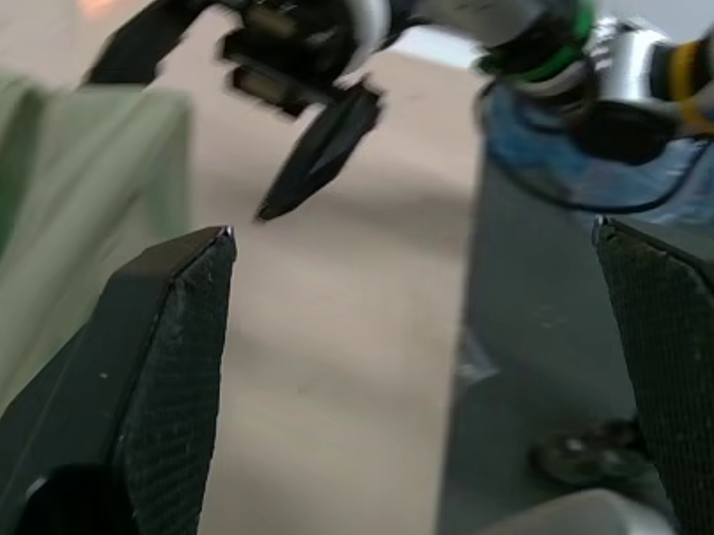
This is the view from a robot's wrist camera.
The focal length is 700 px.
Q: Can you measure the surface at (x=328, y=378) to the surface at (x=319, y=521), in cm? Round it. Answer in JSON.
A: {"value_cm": 7}
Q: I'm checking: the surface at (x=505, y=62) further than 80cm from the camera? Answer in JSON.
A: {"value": false}
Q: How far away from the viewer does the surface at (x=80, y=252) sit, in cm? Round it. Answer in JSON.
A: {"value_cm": 21}
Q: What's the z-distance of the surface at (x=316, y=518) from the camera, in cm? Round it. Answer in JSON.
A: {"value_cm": 29}
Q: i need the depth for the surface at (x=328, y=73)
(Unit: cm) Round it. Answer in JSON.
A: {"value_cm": 33}
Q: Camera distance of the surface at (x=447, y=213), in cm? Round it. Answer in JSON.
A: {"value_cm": 47}
